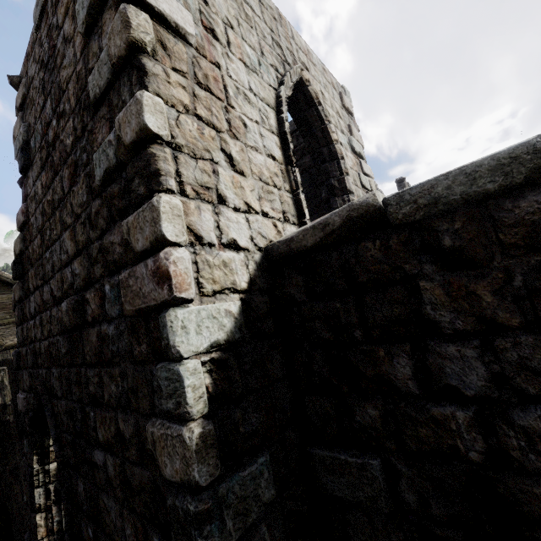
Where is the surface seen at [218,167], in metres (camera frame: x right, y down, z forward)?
(-0.49, -0.98, 2.57)

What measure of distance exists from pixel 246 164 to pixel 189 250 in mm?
1350

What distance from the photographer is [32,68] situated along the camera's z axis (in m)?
4.39

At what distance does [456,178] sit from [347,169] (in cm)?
378

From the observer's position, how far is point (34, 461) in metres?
4.57

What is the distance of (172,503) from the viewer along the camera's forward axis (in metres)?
1.81

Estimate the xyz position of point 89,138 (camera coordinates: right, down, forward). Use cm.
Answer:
(-192, -140, 286)

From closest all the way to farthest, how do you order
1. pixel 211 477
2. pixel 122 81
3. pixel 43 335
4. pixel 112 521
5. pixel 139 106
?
pixel 211 477
pixel 139 106
pixel 122 81
pixel 112 521
pixel 43 335

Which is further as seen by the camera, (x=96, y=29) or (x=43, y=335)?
(x=43, y=335)

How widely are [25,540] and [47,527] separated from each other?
108 cm

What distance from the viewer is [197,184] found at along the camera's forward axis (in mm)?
2314

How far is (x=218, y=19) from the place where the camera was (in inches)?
126

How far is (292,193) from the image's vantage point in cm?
356

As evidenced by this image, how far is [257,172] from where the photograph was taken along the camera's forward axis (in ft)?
10.0

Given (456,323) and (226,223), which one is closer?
(456,323)

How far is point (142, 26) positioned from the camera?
87.1 inches

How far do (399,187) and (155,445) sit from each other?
16142 mm

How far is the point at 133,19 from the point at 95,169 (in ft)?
4.21

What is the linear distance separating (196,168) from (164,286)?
1110mm

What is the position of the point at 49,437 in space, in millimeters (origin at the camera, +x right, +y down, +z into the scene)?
(-3757, 2838, 4598)

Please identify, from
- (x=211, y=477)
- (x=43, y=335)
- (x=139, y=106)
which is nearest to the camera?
(x=211, y=477)

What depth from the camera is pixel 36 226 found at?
14.3 feet

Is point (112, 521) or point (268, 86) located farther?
point (268, 86)
